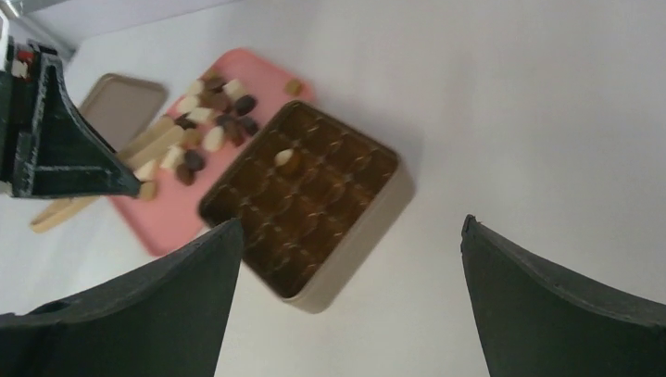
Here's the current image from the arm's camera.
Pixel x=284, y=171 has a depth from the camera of 45 centimetres.
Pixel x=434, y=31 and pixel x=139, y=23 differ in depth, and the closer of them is pixel x=434, y=31.
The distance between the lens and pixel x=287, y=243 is 41 centimetres.
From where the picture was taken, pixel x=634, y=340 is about 6 centimetres away.
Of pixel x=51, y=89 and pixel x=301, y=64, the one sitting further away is pixel x=301, y=64.
